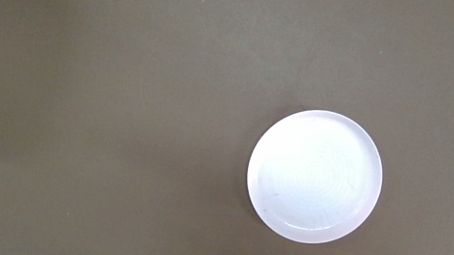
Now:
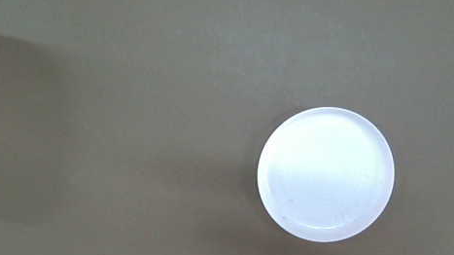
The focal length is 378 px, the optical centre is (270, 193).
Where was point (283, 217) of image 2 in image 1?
[264, 209]
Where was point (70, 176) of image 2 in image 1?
[56, 119]
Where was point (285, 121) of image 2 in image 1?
[288, 115]
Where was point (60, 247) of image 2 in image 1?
[28, 190]
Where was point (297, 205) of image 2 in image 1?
[281, 201]
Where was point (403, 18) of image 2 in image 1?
[422, 45]
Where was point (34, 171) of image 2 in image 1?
[17, 105]
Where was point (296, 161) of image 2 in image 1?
[290, 157]
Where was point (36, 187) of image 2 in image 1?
[16, 122]
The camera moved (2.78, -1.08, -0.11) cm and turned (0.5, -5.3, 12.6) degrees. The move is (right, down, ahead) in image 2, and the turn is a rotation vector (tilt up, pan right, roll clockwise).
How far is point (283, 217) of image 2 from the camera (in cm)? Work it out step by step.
Same point in image 1: (264, 209)
Lens distortion: small
With the camera's turn undone = (264, 209) rotated by (-0.5, 5.3, -12.6) degrees = (303, 209)
Shift in x = 303 − 283 = 20 px
Pixels from centre = 303 − 270 = 33 px
Depth = (focal length × move right − pixels from centre × move ahead) / shift = (378 × 2.78 − 33 × (-0.11)) / 20 = (1050.84 − (-3.63)) / 20 = 1054.47 / 20 = 52.7 cm
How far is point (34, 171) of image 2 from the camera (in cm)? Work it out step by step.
Same point in image 1: (17, 105)
Lens distortion: small
With the camera's turn undone = (17, 105) rotated by (-0.5, 5.3, -12.6) degrees = (53, 164)
Shift in x = 53 − 34 = 19 px
Pixels from centre = 53 − 270 = -217 px
Depth = (focal length × move right − pixels from centre × move ahead) / shift = (378 × 2.78 − (-217) × (-0.11)) / 19 = (1050.84 − 23.87) / 19 = 1026.97 / 19 = 54.1 cm
